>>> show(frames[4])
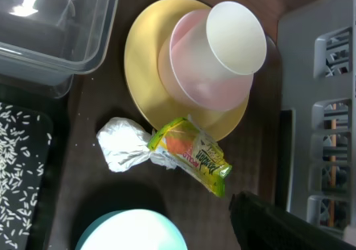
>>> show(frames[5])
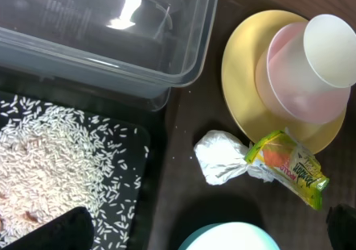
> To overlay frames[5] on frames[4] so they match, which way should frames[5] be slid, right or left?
Left
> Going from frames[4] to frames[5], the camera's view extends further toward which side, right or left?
Left
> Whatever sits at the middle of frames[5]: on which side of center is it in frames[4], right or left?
Left
